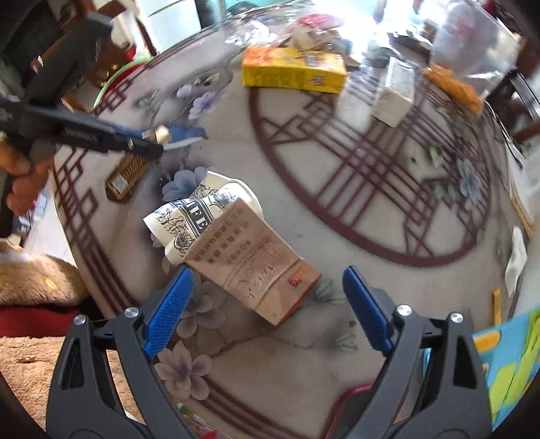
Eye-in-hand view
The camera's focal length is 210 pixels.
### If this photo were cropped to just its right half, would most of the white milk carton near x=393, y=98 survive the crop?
yes

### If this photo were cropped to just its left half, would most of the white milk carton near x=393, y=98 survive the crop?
no

